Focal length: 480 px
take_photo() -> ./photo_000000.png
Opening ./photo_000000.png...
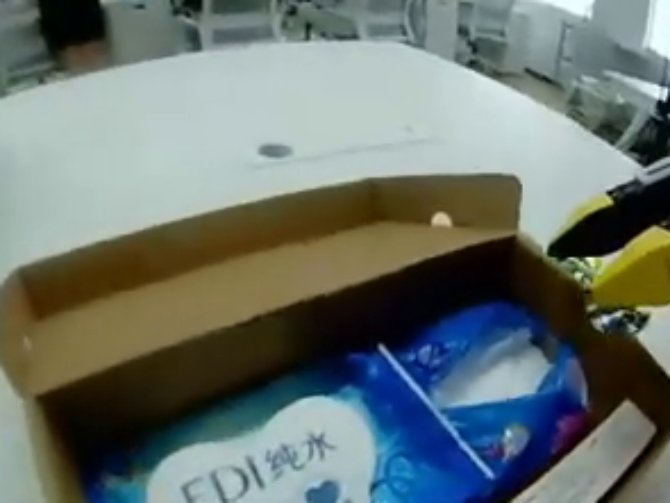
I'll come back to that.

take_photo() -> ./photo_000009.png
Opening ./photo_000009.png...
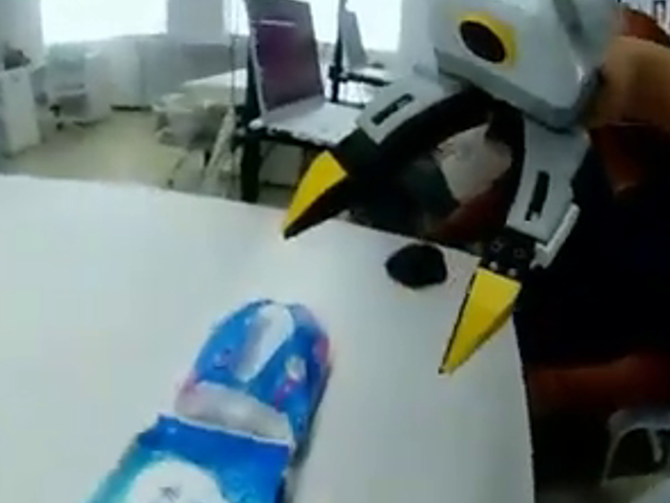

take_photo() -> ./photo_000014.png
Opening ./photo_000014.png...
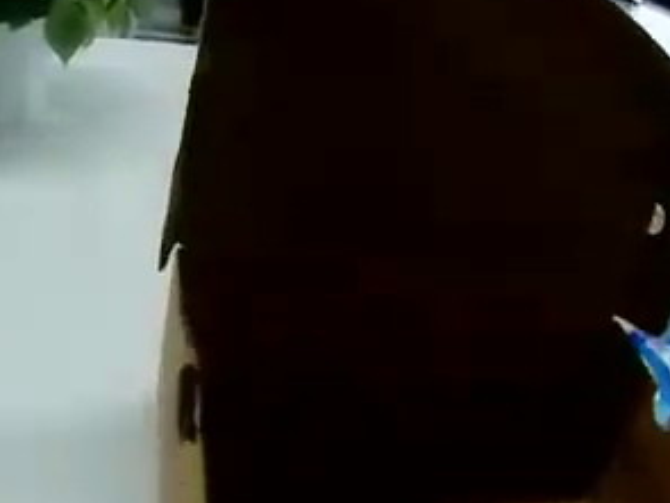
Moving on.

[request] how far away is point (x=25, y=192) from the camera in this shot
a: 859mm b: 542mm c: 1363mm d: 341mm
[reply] d
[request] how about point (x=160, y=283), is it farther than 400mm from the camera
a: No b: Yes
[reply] a
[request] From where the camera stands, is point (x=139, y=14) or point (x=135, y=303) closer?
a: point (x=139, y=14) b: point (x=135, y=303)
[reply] b
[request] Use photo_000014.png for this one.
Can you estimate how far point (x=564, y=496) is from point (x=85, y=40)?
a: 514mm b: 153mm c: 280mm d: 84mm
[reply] a
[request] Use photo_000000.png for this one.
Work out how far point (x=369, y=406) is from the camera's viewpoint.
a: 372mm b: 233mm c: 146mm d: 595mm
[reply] b
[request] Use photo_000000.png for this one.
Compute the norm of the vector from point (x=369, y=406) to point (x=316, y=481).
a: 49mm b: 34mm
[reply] a
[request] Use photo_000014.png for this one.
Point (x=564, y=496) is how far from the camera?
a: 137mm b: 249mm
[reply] b
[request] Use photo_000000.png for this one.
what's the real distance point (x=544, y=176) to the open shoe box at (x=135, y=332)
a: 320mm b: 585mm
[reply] b
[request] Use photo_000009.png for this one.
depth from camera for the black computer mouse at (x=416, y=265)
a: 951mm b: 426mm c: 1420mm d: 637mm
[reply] d
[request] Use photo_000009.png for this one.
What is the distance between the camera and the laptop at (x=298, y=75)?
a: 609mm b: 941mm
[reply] b
